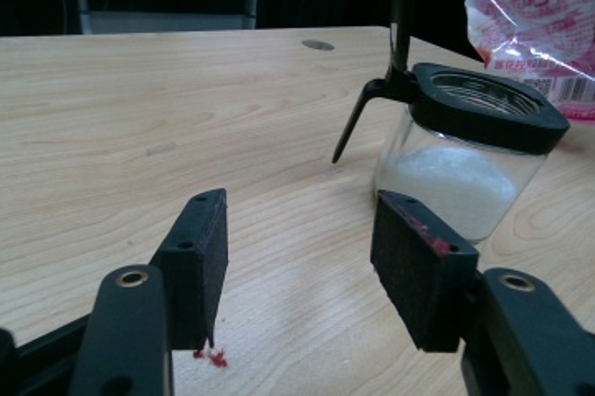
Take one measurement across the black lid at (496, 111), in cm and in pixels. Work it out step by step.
Actual span ≈ 7.1 cm
Edge pixels: (418, 95), (568, 126)
Apparent span = sqrt((568 - 418)^2 + (126 - 95)^2) = 153 px
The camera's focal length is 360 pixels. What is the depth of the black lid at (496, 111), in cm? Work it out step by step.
Distance from the camera = focal length * actual span / apparent span = 360 * 7.1 / 153 = 16.7 cm
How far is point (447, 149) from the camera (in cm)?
18.7
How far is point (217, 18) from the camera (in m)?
1.649
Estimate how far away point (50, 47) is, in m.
0.380
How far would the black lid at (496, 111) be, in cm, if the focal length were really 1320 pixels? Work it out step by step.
Distance from the camera = focal length * actual span / apparent span = 1320 * 7.1 / 153 = 61.3 cm
